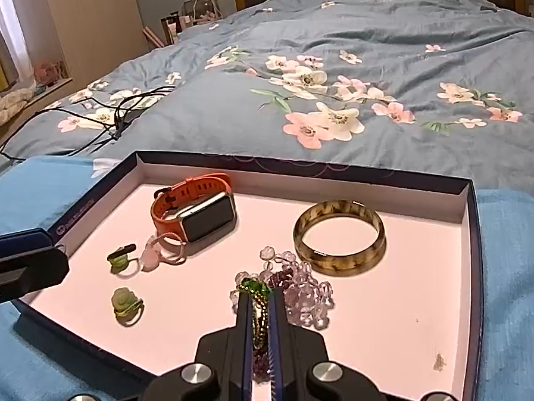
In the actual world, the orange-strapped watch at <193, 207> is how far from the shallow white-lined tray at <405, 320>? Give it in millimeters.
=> Straight line: 160 millimeters.
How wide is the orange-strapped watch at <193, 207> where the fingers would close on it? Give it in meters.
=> Roughly 0.061 meters.
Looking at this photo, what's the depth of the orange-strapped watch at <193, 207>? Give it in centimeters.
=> Somewhere near 25.8 centimeters.
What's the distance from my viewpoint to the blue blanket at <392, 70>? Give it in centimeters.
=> The blue blanket at <392, 70> sits about 79.5 centimeters away.
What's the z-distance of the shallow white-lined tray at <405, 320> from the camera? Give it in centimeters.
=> About 18.6 centimeters from the camera.
